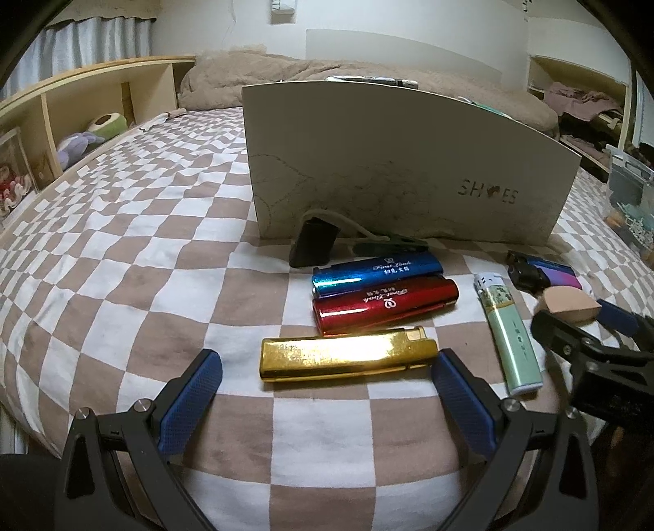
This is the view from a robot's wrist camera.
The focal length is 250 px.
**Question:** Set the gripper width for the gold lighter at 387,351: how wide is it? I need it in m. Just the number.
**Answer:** 0.018

